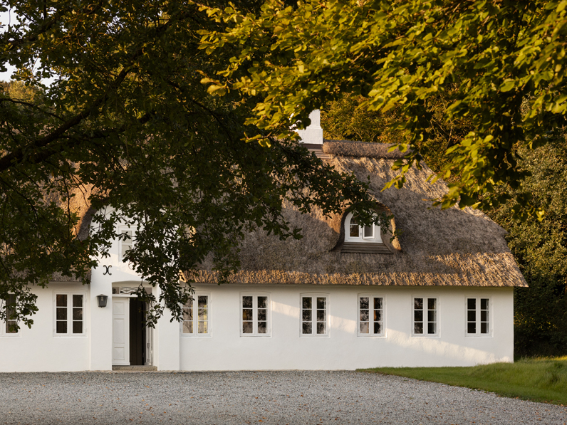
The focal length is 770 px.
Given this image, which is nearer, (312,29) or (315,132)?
(312,29)

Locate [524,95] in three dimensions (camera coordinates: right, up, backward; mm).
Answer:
(1798, 878, -5842)

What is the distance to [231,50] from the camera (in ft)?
25.2

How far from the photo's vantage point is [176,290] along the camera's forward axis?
1078 centimetres

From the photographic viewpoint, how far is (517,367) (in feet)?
60.6

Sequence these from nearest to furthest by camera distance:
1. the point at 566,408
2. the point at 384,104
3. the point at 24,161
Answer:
the point at 384,104 < the point at 24,161 < the point at 566,408

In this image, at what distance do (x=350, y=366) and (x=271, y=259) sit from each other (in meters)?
3.87

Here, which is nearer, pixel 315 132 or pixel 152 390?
pixel 152 390

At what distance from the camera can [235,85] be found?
6.61 meters

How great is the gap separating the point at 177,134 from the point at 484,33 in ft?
12.1

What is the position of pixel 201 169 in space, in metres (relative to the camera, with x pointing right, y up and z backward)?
(-0.91, 0.48, -8.63)

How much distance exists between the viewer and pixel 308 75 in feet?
18.8

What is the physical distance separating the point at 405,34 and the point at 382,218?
13.7ft

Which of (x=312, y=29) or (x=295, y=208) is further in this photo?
(x=295, y=208)

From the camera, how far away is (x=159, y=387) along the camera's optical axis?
1669 centimetres

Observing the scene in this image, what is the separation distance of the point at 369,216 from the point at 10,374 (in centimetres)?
1309

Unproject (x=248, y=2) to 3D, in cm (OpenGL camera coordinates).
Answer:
(-38, 225, -825)

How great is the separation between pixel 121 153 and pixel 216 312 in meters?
12.5

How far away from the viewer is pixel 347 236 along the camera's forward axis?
2296cm

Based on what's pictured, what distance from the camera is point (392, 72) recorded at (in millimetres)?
5177

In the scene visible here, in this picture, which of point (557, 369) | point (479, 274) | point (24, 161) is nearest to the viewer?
point (24, 161)

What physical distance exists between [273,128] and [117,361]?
52.3 feet

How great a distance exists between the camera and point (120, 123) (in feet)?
31.2
